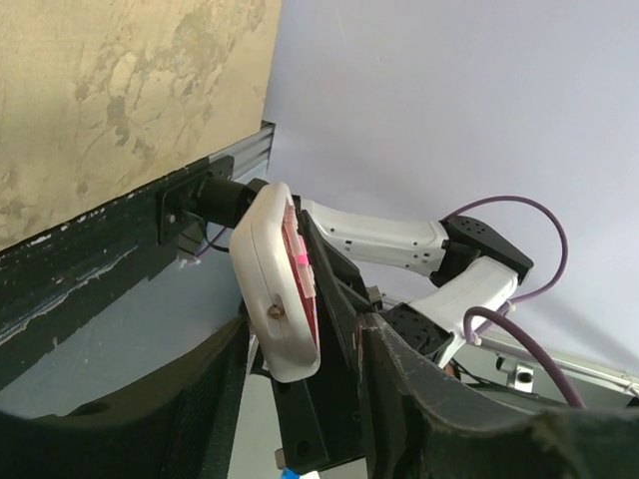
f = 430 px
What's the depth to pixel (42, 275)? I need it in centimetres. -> 35
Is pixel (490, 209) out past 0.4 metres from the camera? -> yes
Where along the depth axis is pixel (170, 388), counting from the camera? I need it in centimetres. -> 8
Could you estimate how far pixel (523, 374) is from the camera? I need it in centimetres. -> 87
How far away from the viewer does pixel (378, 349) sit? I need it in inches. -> 4
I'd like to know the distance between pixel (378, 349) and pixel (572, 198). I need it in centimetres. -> 77
